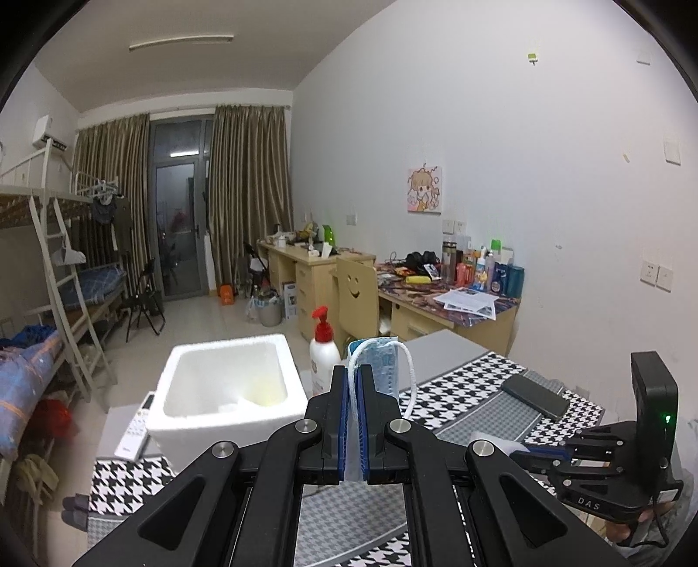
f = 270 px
Question: Find the distance between the white foam box at <196, 441> and the camera. Give it in centimeters.
Answer: Approx. 20 cm

Question: Work out how far pixel <480, 472> is from the camera's viewpoint. Give it in centimeters.
Answer: Approx. 5 cm

Question: For the blue face mask at <384, 362> and pixel <262, 201>, which is farther from the camera?
Answer: Pixel <262, 201>

Question: What's the camera depth reading for pixel <300, 120>? Give it in centimeters.
Answer: Approx. 301 cm

Question: Who's closer to the camera, pixel <552, 457> or pixel <295, 178>?
Answer: Pixel <552, 457>

Question: How much distance lies between the white foam box at <196, 441> and the blue face mask at <384, 362>, point to point? Give it in centimeters.
Answer: Approx. 21 cm

